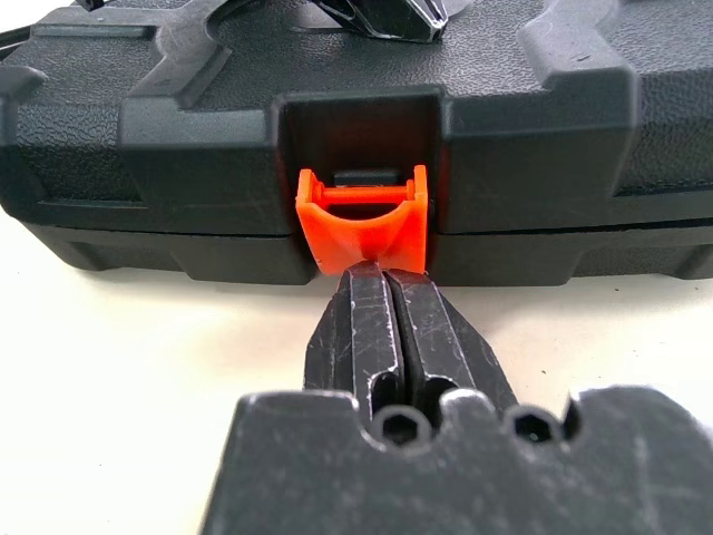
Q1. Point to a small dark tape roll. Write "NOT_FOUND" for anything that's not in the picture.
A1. NOT_FOUND

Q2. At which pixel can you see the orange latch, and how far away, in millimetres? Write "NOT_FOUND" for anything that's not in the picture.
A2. (363, 224), 87 mm

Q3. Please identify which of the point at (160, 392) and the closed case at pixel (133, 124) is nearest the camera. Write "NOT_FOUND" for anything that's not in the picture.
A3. The closed case at pixel (133, 124)

